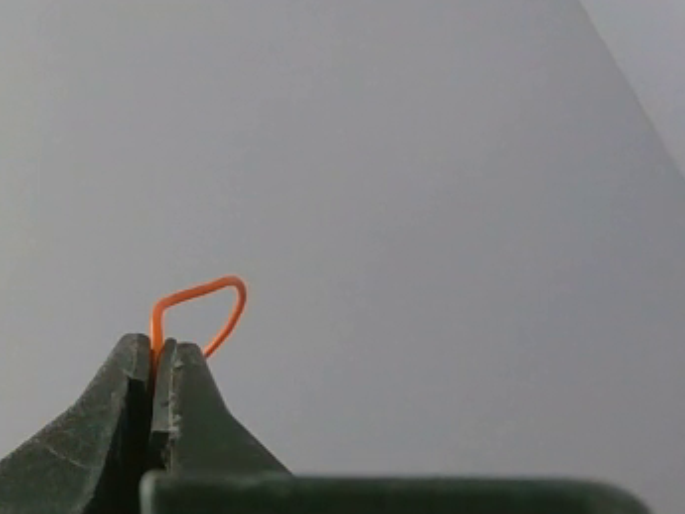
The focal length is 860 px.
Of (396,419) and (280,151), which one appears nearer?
(280,151)

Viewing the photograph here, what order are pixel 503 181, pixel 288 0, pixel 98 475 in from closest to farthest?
pixel 98 475 → pixel 288 0 → pixel 503 181

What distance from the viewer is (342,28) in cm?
70.5

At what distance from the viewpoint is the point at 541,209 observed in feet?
2.458

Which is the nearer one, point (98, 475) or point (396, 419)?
point (98, 475)

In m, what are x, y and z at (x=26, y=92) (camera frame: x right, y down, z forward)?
(-0.266, -0.139, 0.694)

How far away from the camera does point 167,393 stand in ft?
0.369

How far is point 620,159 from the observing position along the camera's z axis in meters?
0.745

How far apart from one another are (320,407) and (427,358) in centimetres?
10.3

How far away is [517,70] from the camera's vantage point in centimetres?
72.3

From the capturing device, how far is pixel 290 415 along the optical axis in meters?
0.775

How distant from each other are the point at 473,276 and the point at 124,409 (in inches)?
26.21

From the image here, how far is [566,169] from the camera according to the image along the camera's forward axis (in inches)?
29.26

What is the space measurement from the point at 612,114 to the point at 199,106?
1.095ft

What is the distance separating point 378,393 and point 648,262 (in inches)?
9.82

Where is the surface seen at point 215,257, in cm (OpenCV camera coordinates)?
(-11.1, 0.0, 73.5)

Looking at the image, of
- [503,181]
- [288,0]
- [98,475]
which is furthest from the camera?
[503,181]

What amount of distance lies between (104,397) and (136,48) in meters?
0.630

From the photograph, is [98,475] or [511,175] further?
[511,175]

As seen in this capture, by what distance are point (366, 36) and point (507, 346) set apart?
290 mm

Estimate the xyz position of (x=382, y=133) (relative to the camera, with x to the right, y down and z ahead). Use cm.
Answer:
(3.0, -10.1, 72.5)

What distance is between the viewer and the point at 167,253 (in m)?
0.731

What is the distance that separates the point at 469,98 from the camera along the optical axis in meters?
0.725
